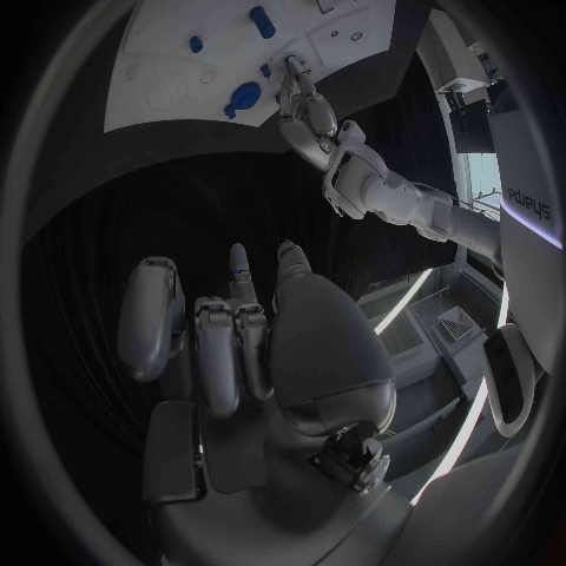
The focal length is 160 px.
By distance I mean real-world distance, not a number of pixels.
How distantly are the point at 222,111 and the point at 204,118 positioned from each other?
3.8 centimetres

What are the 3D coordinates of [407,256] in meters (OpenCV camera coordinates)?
(1.139, -0.187, 1.136)

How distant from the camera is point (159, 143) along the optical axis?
0.21 m

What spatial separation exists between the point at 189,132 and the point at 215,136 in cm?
8.6

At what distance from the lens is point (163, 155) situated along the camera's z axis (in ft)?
0.82

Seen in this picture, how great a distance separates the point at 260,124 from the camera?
1.174 ft

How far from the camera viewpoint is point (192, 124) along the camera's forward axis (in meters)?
0.23

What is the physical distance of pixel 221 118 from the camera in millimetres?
256

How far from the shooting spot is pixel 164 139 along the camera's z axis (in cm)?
21.2

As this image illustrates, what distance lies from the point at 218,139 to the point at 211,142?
2.0cm

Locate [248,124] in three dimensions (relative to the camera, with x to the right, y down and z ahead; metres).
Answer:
(-0.080, -0.330, 0.331)

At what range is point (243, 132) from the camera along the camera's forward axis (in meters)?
0.37

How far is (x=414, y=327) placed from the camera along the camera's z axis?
1936 millimetres

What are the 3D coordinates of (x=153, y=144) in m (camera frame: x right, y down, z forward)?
(-0.240, -0.213, 0.202)

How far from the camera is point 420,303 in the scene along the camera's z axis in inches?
86.40
